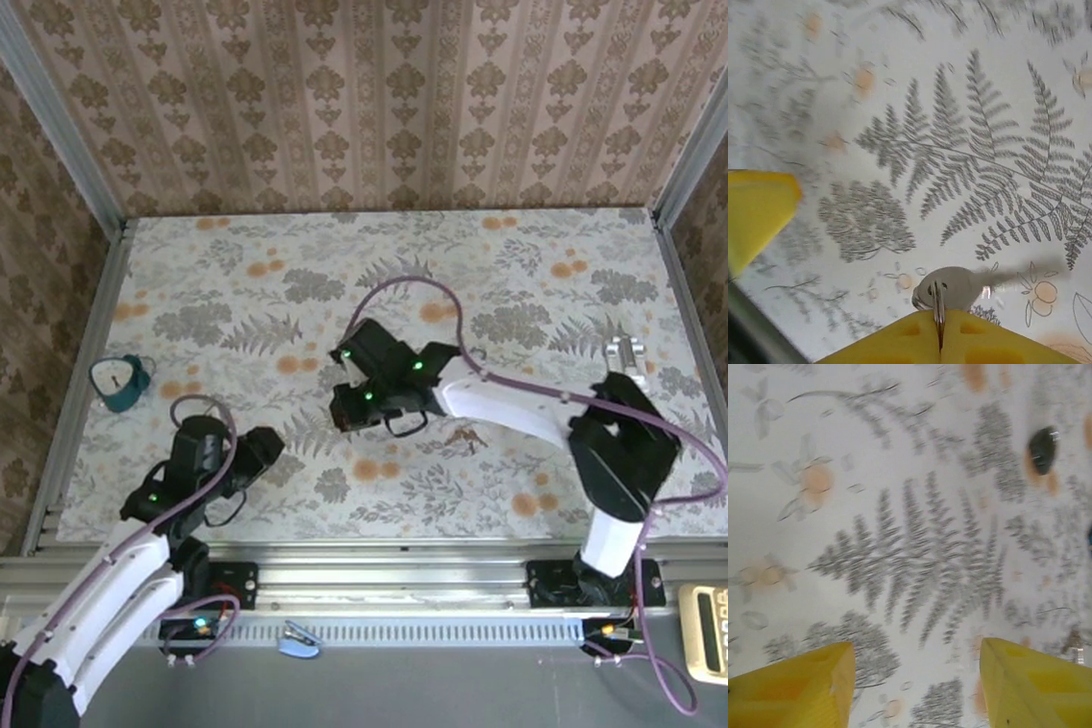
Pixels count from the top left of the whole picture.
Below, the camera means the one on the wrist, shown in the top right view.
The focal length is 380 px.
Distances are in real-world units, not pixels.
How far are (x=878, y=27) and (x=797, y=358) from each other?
23.5 centimetres

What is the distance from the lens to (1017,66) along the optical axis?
6.92 inches

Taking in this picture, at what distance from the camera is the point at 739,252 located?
145mm

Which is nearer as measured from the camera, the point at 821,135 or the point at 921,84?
the point at 921,84

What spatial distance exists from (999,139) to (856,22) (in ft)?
0.378

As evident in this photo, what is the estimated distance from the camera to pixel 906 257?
0.218 meters

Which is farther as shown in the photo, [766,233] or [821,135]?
[821,135]

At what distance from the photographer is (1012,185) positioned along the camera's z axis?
18.1 centimetres

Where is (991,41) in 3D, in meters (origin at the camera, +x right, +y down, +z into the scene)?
(0.040, -0.069, 0.182)

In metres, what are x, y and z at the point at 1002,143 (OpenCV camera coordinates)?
(0.045, -0.019, 0.182)

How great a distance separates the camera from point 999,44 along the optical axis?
18.0 centimetres

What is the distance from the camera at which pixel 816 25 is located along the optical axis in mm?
245

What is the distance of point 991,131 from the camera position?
0.607 feet

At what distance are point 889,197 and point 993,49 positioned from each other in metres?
0.100

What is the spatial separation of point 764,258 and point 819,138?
108mm

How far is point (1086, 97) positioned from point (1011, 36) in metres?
0.047

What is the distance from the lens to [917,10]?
8.03 inches

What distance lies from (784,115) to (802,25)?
0.061 metres

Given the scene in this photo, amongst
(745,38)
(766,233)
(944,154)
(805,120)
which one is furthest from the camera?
(745,38)

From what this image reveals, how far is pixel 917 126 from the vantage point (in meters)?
0.208

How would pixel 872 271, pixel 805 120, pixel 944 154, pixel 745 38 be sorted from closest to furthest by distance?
pixel 944 154 → pixel 872 271 → pixel 805 120 → pixel 745 38

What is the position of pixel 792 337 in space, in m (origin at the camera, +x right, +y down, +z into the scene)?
(-0.086, 0.114, 0.278)

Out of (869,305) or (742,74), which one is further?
(742,74)
